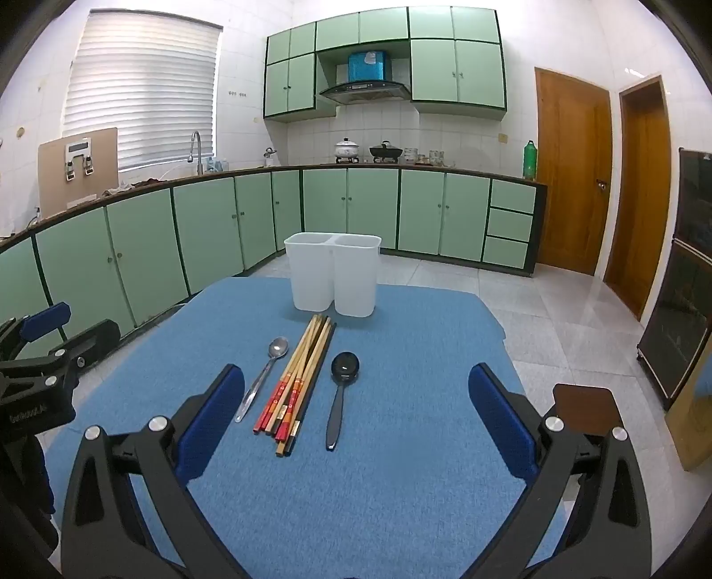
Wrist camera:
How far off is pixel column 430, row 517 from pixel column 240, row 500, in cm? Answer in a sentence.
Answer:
Taking depth into account, pixel column 240, row 500 and pixel column 430, row 517 are 16.1 cm apart.
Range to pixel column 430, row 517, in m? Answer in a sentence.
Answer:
Pixel column 430, row 517 lies at roughly 0.163 m from the camera.
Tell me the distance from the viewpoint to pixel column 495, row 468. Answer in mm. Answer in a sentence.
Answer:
From where the picture was taken, pixel column 495, row 468 is about 197 mm away.
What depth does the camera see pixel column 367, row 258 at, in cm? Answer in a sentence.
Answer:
Along the camera's viewing axis, pixel column 367, row 258 is 40.4 cm out.
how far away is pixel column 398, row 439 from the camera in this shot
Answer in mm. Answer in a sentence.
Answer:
Pixel column 398, row 439 has a depth from the camera of 243 mm.
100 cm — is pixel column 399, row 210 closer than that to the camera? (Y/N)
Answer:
N
